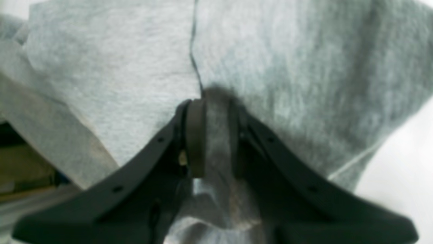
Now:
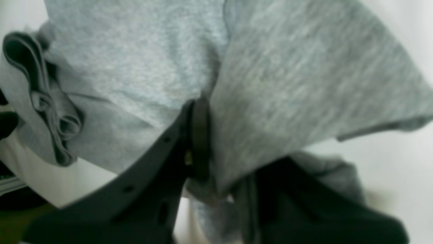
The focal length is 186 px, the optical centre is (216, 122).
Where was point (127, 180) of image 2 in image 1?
on the gripper
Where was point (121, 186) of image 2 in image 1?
on the gripper
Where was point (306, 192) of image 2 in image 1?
on the gripper
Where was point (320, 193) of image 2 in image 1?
on the gripper
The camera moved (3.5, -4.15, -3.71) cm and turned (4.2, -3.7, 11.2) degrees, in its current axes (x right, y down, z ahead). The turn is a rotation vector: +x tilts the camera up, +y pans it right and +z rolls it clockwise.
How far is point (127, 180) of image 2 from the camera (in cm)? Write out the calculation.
Match in image 1: it moves with the camera, so can't triangulate
Estimated depth ≈ 6.0 cm
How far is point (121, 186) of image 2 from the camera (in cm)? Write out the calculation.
Match in image 1: it moves with the camera, so can't triangulate
Estimated depth ≈ 5.7 cm
